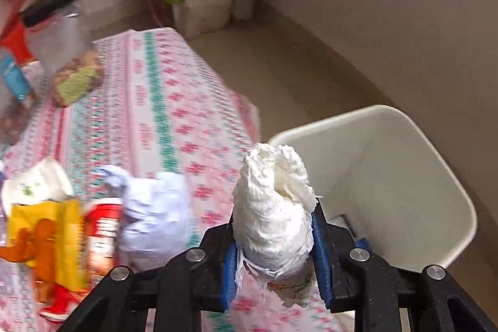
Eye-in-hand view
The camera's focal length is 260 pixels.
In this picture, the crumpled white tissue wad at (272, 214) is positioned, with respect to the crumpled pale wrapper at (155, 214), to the right.
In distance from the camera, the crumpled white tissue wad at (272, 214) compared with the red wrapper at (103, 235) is closer.
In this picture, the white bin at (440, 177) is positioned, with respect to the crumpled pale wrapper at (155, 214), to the right.
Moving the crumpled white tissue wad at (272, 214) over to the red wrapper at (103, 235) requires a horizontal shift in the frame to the left.
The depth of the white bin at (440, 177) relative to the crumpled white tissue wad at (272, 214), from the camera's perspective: farther.
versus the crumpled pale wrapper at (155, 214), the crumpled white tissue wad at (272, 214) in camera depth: closer
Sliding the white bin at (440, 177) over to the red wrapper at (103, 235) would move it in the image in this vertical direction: down.
